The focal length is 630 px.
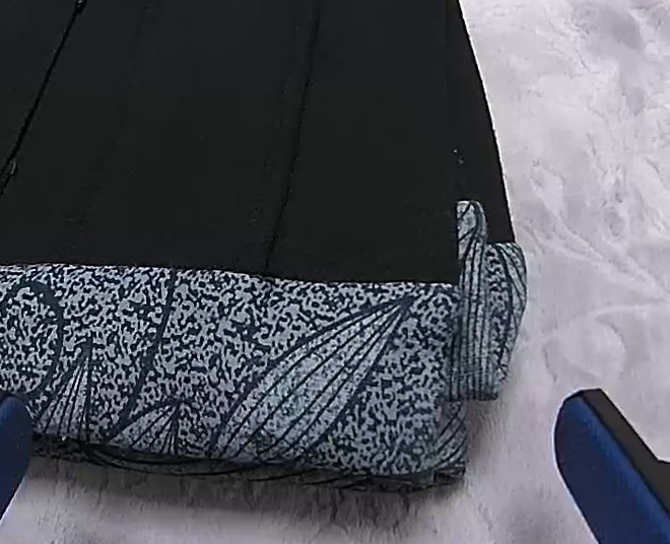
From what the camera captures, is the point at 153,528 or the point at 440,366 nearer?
the point at 440,366

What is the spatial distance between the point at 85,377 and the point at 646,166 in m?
0.19

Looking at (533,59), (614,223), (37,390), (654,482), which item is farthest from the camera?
(533,59)

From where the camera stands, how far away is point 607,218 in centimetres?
19.2

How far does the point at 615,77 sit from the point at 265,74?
154mm

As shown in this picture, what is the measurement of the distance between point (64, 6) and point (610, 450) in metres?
0.19

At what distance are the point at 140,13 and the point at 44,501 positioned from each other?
0.14m

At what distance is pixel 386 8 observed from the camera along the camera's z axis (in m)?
0.17

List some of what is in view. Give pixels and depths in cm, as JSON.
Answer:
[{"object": "folded pants", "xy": [122, 135], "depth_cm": 14.9}]

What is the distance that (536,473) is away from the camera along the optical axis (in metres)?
0.15

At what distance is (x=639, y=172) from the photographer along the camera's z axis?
20.4 cm

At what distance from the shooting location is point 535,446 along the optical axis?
15.4 centimetres

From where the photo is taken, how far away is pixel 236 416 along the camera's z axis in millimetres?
115

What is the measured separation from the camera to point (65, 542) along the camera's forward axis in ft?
0.44

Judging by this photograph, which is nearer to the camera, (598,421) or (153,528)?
(598,421)

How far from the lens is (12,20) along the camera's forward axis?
0.17 metres

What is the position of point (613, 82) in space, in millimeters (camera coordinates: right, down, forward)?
(115, -74, 228)

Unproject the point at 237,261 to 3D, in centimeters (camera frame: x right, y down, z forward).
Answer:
(-2.0, -0.2, 12.9)
